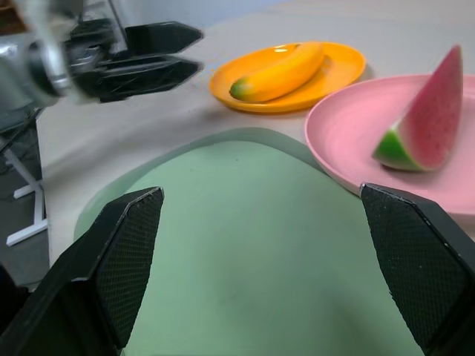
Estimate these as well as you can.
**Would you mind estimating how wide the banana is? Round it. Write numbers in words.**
four centimetres

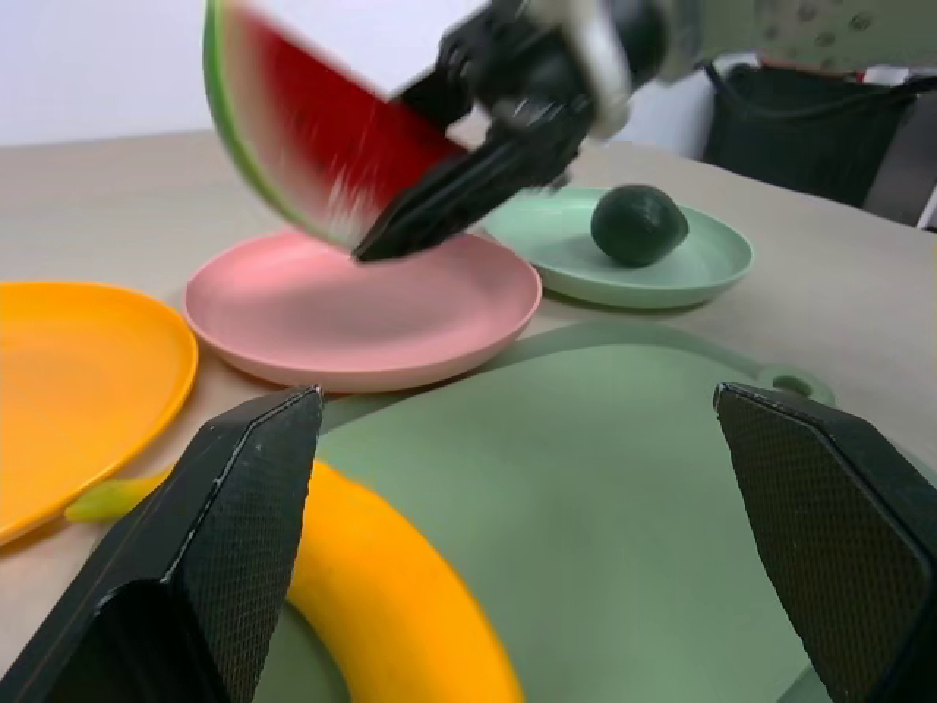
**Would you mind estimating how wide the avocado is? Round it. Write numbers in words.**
six centimetres

